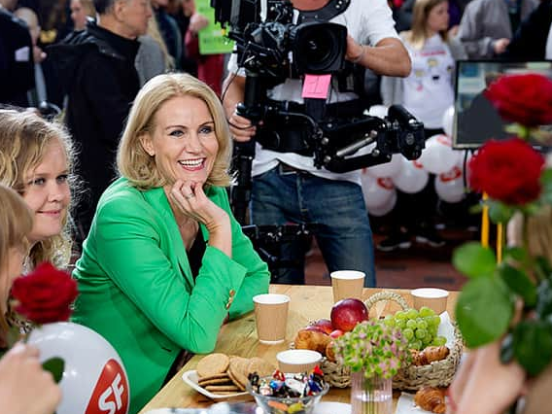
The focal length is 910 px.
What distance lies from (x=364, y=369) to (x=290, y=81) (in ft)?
5.69

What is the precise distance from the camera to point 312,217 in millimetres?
3197

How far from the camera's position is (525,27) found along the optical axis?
5080 mm

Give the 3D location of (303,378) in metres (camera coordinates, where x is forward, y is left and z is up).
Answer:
(1.76, -0.05, -0.33)

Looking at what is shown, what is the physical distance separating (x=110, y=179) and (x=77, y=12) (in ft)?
9.98

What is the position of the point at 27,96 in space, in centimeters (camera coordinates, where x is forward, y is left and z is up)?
(630, 174, 77)

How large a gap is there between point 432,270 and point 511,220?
16.3 feet

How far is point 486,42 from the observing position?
6368mm

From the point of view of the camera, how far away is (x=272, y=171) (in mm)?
3227

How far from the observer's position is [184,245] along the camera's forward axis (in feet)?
8.23

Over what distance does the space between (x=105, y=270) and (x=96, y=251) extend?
0.18 ft

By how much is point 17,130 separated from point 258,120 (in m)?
0.90

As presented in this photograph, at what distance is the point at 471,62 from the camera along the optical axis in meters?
4.51

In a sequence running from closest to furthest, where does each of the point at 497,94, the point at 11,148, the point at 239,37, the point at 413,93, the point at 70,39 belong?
the point at 497,94, the point at 11,148, the point at 239,37, the point at 70,39, the point at 413,93

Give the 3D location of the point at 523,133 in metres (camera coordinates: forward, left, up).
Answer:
(1.08, -0.29, 0.09)

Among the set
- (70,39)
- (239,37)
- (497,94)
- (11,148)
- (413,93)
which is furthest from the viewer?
(413,93)

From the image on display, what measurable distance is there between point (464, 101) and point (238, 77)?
1.69 m

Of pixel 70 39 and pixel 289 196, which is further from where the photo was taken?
pixel 70 39

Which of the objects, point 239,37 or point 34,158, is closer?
point 34,158

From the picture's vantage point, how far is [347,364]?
5.36ft

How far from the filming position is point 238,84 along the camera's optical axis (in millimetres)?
3207

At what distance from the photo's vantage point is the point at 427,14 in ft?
20.0

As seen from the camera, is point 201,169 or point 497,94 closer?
point 497,94
